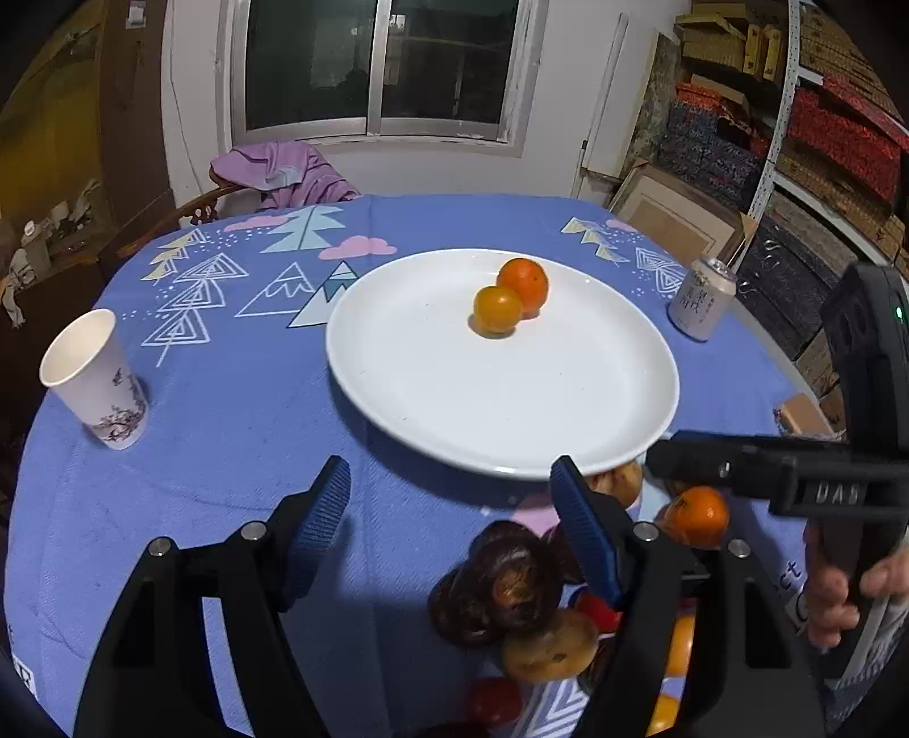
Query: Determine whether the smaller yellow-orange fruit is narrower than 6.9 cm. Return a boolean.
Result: true
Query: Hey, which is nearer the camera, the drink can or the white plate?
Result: the white plate
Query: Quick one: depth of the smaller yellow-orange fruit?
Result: 26.0 cm
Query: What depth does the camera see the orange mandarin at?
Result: 27.1 cm
